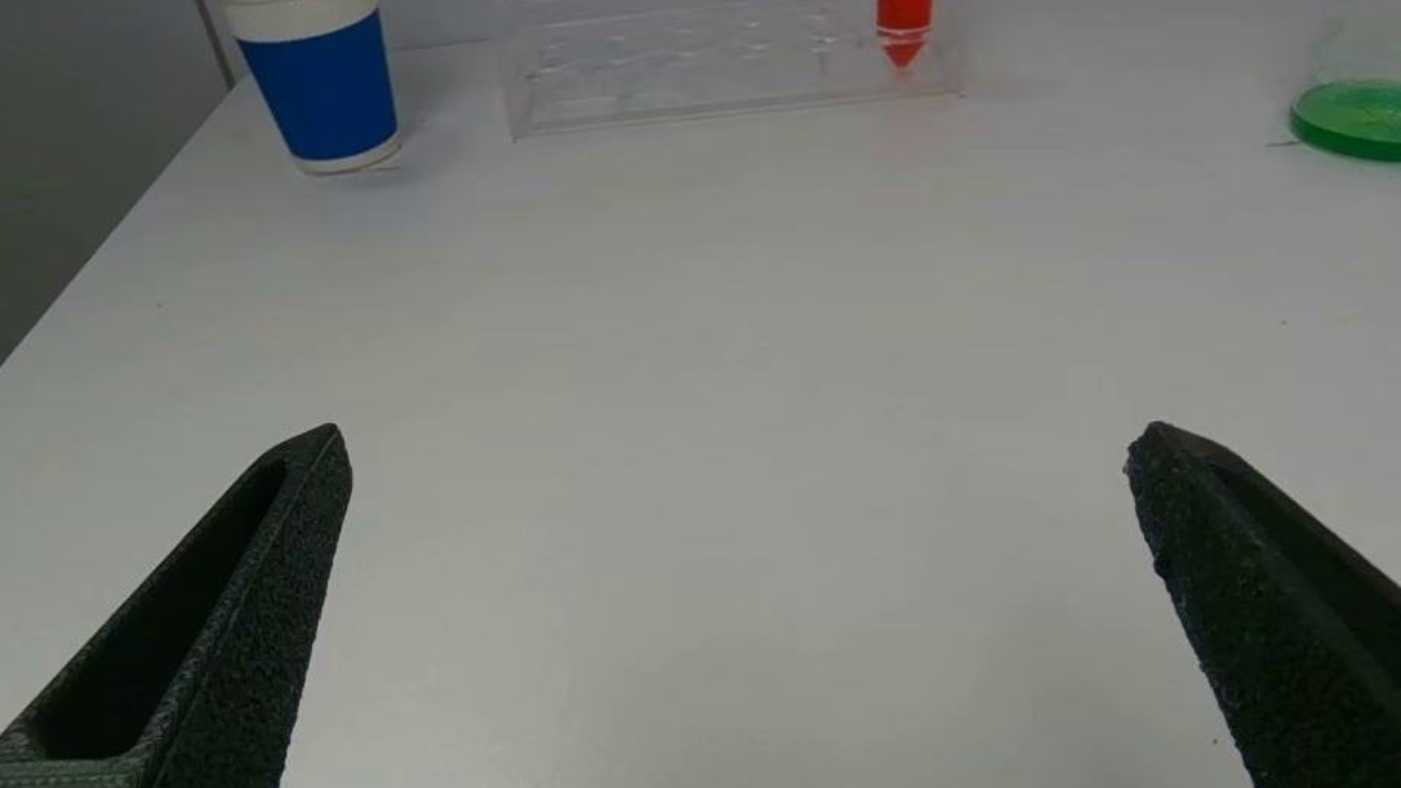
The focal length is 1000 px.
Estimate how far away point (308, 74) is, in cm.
48.6
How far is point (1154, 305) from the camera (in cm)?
36.3
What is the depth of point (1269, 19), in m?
0.550
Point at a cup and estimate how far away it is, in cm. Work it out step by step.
Position in the image: (308, 28)
Edges: (253, 75), (385, 50)
Apparent span = √((385 − 253)² + (75 − 50)²) = 134 px
Real span ≈ 6.5 cm
Distance from the camera = focal length × real span / apparent span = 1000 × 6.5 / 134 = 48.5 cm
